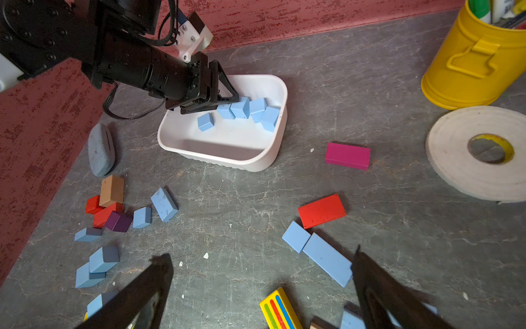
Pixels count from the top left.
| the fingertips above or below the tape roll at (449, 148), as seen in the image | below |
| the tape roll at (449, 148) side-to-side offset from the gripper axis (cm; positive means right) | 25 |
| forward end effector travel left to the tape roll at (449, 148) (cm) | 17 |
